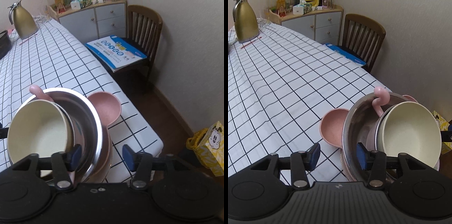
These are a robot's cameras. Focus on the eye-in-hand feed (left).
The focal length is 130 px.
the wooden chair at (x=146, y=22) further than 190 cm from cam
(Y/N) N
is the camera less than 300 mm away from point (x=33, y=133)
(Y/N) Y
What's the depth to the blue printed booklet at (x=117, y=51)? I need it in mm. I'd estimate 864 mm.
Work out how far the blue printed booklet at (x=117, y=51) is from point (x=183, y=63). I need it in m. Roughly 0.481 m in a straight line.
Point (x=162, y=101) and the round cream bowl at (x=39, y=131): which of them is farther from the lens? Point (x=162, y=101) is farther.
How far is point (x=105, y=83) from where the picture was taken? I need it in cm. 33.7 cm from the camera.
